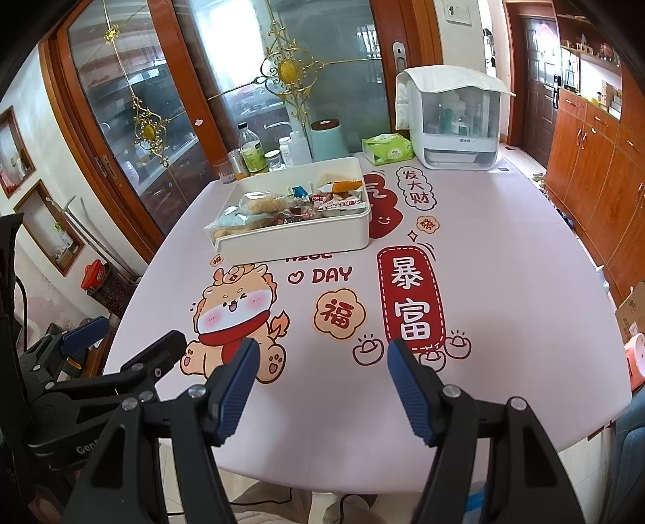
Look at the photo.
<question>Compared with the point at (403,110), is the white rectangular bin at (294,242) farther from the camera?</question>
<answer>No.</answer>
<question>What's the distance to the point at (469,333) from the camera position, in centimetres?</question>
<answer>Approx. 31.2 centimetres.</answer>
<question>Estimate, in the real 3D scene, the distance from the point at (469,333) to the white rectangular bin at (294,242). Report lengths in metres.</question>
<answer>Approx. 0.333 metres.</answer>
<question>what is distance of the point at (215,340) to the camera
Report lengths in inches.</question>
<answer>Approx. 15.6 inches.</answer>
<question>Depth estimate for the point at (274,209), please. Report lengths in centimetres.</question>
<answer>Approx. 47.6 centimetres.</answer>
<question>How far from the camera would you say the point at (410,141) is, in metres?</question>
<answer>Approx. 0.649 metres.</answer>
